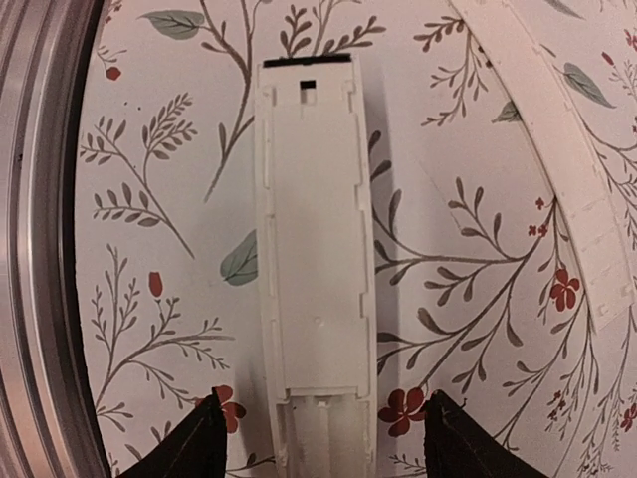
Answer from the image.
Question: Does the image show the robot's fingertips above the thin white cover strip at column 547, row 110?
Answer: no

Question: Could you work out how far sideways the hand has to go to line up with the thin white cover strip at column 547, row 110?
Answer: 9 cm right

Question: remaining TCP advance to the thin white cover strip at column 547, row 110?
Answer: 5 cm

